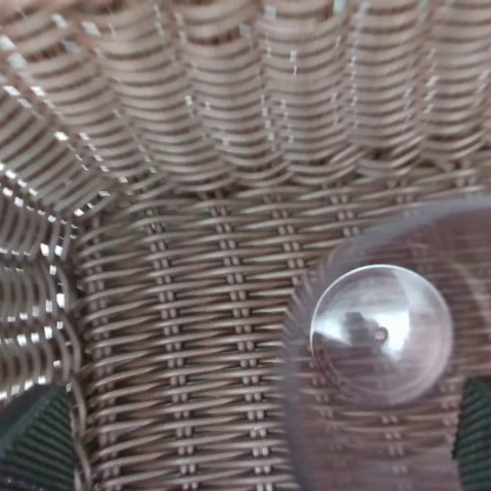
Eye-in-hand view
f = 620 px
Operator: What's the horizontal offset of the translucent cup from the tool tip in this view?
Robot: right: 6 cm
Operator: Robot self-check: advance 20 cm in gripper direction; still short of the translucent cup? Write 1 for yes and 0 for no.
Robot: 0
